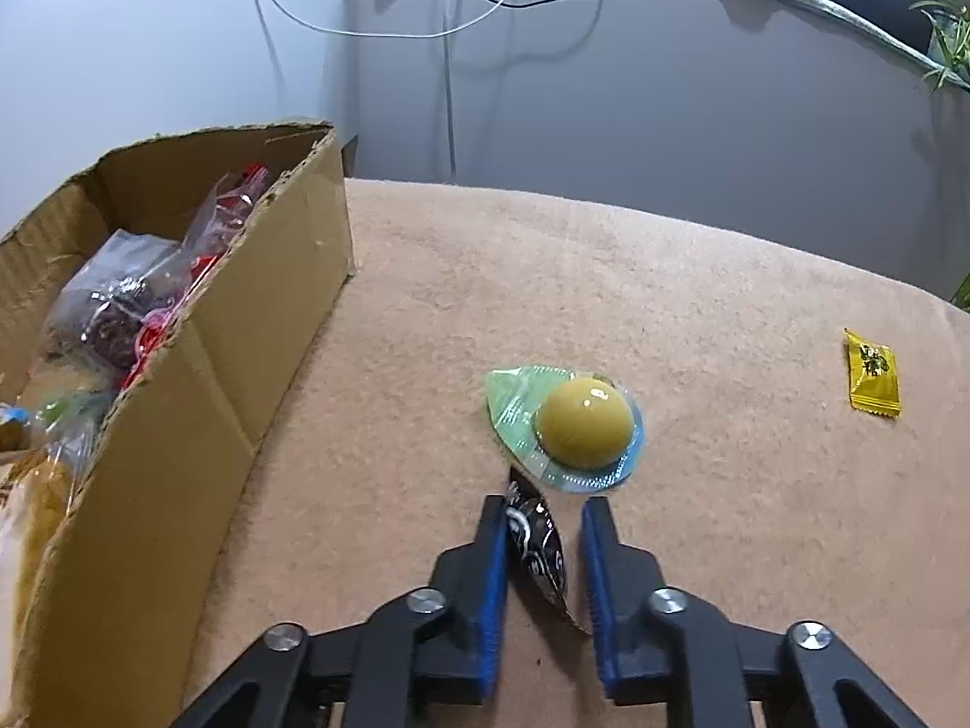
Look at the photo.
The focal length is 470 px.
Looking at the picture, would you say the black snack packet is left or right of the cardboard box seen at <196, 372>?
right

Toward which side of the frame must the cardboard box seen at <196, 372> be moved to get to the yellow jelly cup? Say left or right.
right

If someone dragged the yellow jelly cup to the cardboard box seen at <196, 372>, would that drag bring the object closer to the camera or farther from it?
closer

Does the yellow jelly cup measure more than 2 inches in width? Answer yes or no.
No

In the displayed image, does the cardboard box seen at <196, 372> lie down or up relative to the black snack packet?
up

